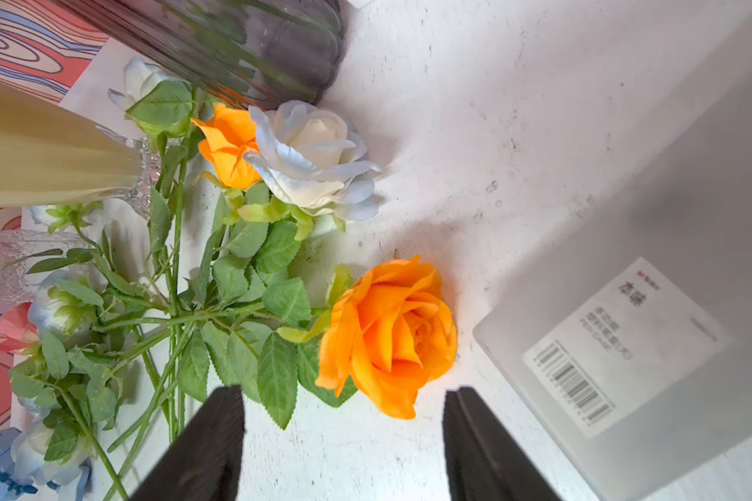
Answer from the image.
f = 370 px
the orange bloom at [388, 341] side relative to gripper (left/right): right
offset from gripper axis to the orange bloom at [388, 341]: right by 2 centimeters, down by 4 centimeters
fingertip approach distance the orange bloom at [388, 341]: 6 centimeters
